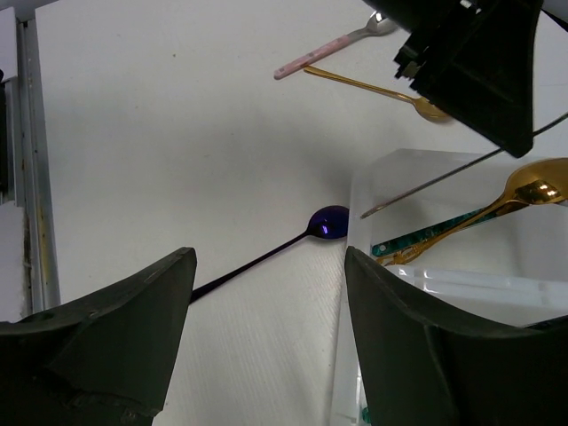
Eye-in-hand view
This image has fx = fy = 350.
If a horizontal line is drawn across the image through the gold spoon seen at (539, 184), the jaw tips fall below it.
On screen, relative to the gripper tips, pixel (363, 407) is lower.
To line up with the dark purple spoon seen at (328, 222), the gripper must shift right.
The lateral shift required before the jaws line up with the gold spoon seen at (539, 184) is 218 millimeters to the right.
